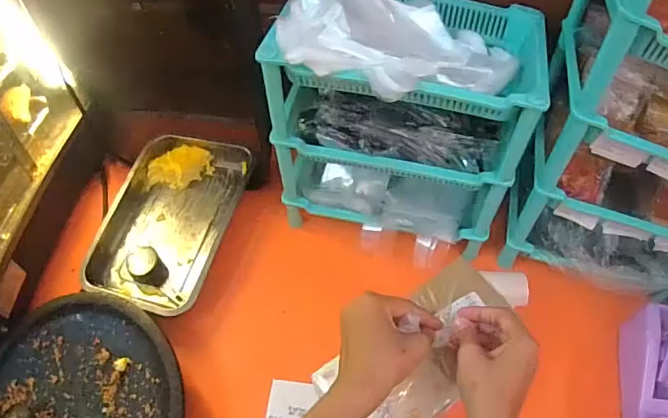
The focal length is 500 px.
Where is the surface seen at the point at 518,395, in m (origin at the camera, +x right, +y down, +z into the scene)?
(0.155, 0.152, 0.378)

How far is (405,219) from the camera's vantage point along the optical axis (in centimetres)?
71.2

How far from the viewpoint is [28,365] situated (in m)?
0.631

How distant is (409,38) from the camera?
1.812 ft

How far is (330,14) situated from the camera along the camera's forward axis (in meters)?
0.547

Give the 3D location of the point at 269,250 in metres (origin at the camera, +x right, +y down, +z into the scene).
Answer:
(-0.097, 0.061, 0.748)

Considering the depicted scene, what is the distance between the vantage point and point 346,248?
0.736 m

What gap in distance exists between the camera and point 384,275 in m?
0.705

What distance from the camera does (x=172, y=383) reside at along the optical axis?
1.930 ft

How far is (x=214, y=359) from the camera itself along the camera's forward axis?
0.649 meters

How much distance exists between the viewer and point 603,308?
72.7 centimetres

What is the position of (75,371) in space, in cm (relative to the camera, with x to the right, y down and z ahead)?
(-37.8, 21.0, 62.5)
